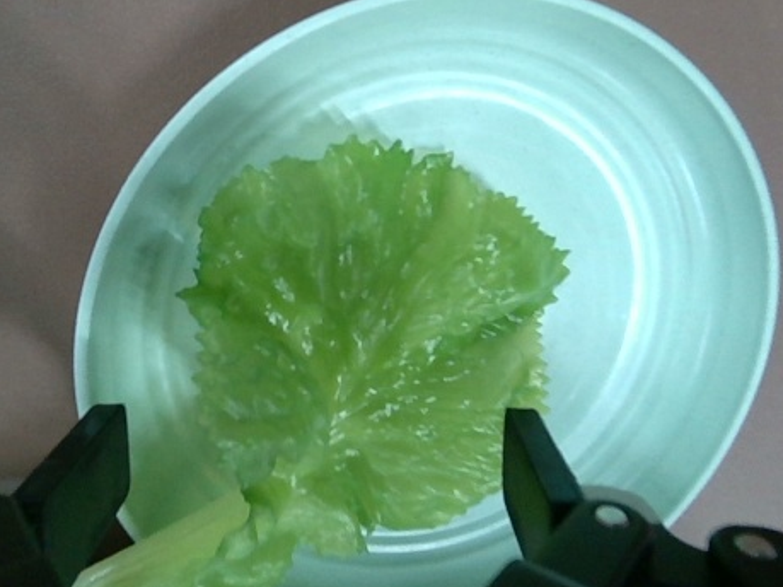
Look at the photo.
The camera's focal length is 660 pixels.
- the lettuce at x=360, y=337 position wrt fingertips: right by 0 inches, up by 1 inch, back by 0 inches
